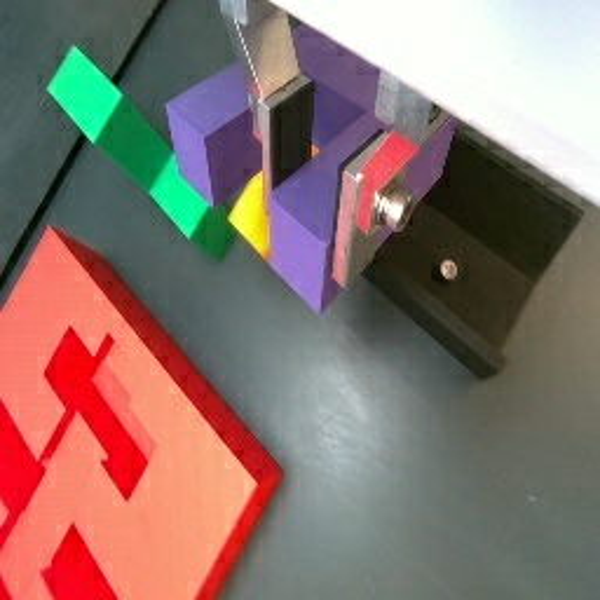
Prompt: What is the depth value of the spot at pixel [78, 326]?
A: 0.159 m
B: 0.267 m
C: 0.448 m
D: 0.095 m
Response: B: 0.267 m

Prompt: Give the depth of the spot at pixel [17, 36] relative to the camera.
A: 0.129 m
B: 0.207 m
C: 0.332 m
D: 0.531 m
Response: C: 0.332 m

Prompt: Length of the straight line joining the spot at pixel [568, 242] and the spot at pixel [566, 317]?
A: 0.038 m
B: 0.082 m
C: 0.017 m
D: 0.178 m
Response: A: 0.038 m

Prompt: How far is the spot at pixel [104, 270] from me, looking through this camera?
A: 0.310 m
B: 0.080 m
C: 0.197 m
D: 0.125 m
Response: A: 0.310 m

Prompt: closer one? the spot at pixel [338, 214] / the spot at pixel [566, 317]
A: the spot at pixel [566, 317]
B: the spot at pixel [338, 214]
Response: B: the spot at pixel [338, 214]

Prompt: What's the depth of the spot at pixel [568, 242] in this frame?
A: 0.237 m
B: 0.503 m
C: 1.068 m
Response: A: 0.237 m

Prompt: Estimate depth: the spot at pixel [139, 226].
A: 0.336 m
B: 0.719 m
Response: A: 0.336 m

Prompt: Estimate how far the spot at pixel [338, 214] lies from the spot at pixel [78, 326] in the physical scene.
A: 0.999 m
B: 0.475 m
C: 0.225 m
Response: C: 0.225 m

